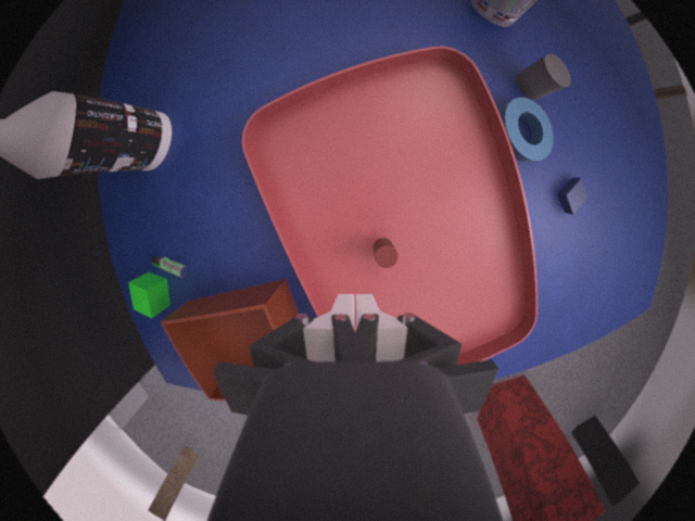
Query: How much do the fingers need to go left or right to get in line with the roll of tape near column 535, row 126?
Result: right: 174 millimeters
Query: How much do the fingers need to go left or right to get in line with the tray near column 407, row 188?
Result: right: 44 millimeters
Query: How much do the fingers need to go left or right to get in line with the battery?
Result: left: 202 millimeters
